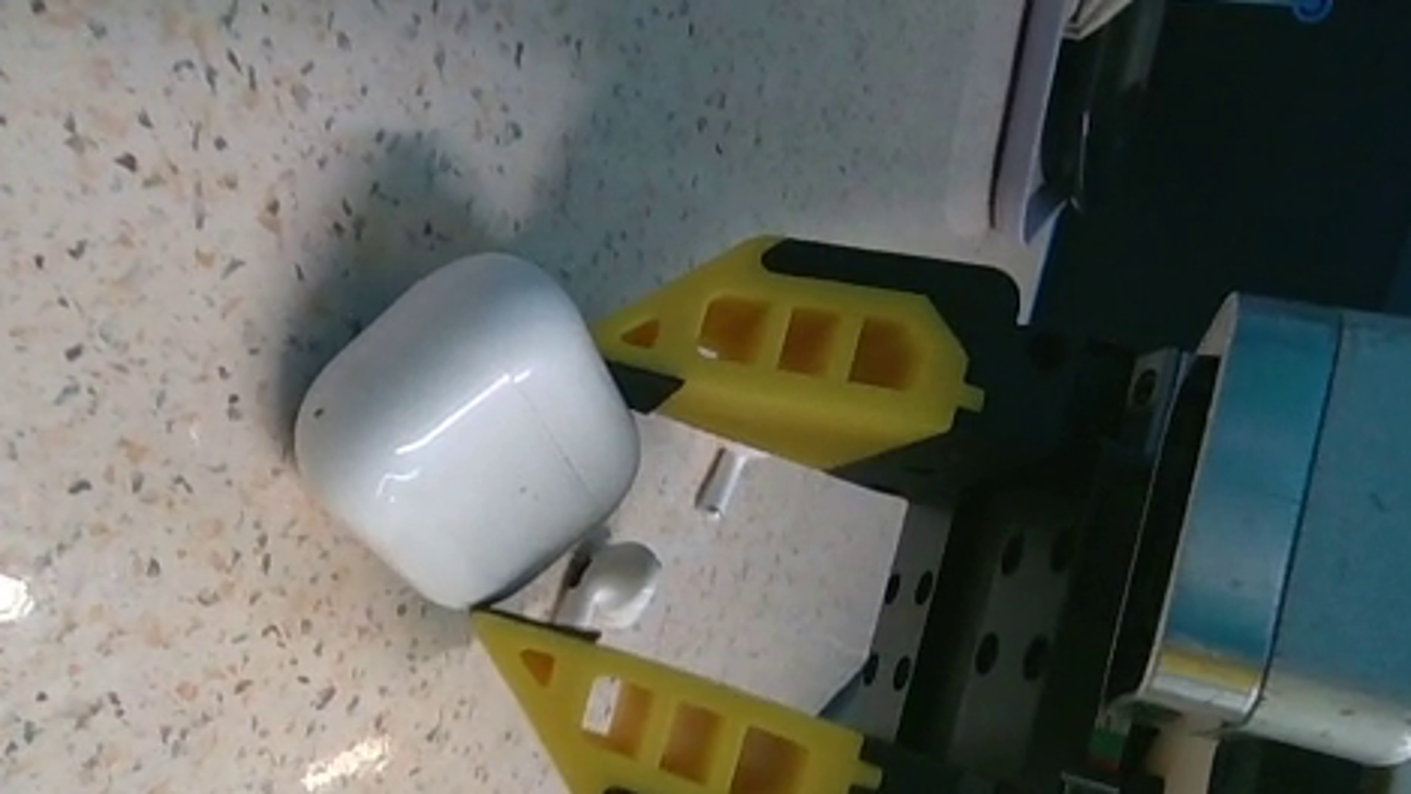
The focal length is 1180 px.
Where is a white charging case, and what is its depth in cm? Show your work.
Position in the image: (467, 437)
Endpoints: (359, 535), (588, 331)
Apparent size = √((588 - 359)² + (535 - 331)²) = 307 px
Physical size ≈ 4.3 cm
Distance from the camera = focal length · physical size / apparent size = 1180 · 4.3 / 307 = 16.5 cm
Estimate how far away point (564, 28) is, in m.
0.190
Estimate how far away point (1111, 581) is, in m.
0.165
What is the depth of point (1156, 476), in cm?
16.4
